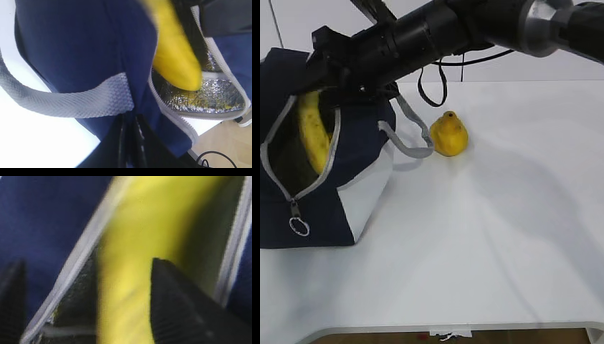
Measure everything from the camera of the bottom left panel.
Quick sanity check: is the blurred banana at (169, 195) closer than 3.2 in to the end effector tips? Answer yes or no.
Yes.
